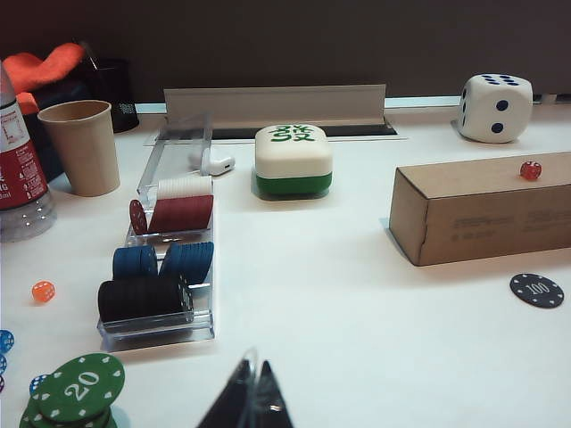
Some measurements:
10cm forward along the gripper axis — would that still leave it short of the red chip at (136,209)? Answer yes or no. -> yes
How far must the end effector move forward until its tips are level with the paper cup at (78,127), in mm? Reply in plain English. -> In the pointing direction, the distance still to close between the jaws and the paper cup at (78,127) is 345mm.
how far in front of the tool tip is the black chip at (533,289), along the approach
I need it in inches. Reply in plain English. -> In the gripper's forward direction, the gap from the tips to the black chip at (533,289) measures 7.6in.
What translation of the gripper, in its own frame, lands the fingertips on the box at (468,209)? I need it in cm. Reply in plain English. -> The fingertips will meet the box at (468,209) after a gripper-frame move of 15.1cm right, 7.9cm down and 23.1cm forward.
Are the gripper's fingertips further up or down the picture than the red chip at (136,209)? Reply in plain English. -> In the picture, the gripper's fingertips appear further down.
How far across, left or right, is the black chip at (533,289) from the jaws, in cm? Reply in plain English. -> The off-center distance of the black chip at (533,289) from the gripper centerline is 20.0cm right.
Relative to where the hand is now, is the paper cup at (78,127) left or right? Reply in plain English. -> Aligning the TCP with the paper cup at (78,127) requires a shift to the left.
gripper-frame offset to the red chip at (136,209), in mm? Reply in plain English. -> In the end effector's own frame, reaching the red chip at (136,209) takes a move of 139mm left, 98mm down and 266mm forward.
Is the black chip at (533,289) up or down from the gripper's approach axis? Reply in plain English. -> In the gripper frame, pointing straight at the black chip at (533,289) requires the gripper to move down.
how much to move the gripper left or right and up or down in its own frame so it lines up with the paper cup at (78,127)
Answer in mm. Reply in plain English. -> To line the gripper up with the paper cup at (78,127) in its own frame, it should move 216mm left and 45mm down.
